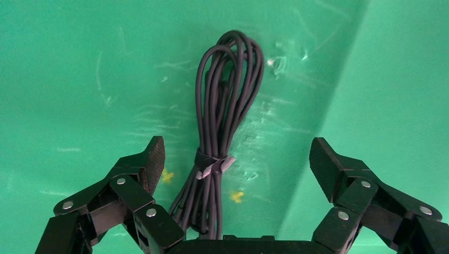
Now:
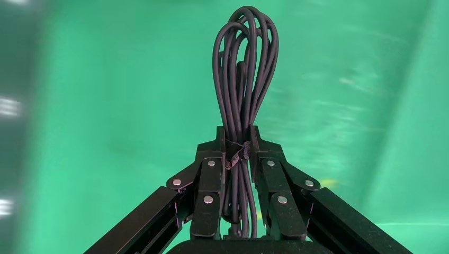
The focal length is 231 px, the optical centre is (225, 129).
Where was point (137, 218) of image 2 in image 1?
on the gripper
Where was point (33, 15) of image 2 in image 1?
out of view
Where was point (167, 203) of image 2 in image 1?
on the gripper
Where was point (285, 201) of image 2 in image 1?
on the gripper
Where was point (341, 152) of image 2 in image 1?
[258, 157]
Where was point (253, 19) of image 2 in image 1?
moved
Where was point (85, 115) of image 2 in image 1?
out of view
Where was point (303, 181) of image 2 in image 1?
on the gripper
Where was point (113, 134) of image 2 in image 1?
out of view
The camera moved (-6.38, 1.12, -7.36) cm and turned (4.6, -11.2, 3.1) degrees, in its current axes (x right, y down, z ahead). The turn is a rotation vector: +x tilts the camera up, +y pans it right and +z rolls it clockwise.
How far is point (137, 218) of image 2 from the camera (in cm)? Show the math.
Match in image 1: it moves with the camera, so can't triangulate
Depth ≈ 8.7 cm
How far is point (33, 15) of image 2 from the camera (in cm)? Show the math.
Match in image 1: out of view, so can't triangulate
Depth ≈ 30.8 cm
